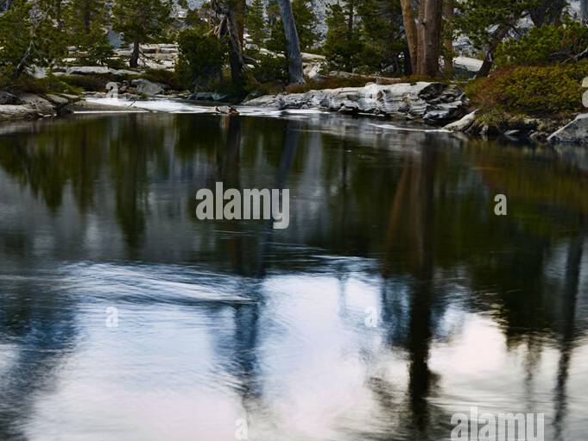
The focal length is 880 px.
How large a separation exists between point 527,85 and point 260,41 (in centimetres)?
5389

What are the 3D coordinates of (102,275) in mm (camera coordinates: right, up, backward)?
(-1748, -503, -7931)

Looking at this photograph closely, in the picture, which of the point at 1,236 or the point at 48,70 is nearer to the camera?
the point at 1,236

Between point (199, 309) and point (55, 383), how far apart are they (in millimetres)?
1917

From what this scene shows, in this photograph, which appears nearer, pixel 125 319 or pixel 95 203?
pixel 125 319

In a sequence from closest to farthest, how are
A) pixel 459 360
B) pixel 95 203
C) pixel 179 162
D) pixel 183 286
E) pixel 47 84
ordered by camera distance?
pixel 459 360
pixel 183 286
pixel 95 203
pixel 179 162
pixel 47 84

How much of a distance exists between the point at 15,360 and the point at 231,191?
809 centimetres

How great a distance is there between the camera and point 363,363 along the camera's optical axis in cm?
571

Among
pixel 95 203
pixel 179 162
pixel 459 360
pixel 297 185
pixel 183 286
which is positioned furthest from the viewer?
pixel 179 162

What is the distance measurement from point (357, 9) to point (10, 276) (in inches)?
1849

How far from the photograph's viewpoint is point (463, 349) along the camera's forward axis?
6.07 meters

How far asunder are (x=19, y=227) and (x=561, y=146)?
1742 centimetres

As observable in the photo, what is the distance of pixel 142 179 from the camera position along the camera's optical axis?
14560mm

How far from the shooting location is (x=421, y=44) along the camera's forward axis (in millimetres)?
38755

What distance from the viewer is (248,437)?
448cm

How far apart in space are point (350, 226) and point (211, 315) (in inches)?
169

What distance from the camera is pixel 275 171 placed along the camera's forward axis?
16.2m

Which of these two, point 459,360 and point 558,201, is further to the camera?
point 558,201

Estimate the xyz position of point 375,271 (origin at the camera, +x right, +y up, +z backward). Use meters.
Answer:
(0.76, -0.48, -8.35)

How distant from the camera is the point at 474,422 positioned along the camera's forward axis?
15.6ft

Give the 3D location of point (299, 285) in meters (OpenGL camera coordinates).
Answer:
(0.04, -0.57, -7.80)

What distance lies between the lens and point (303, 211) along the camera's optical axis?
11865mm

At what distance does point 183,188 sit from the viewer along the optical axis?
13771 mm
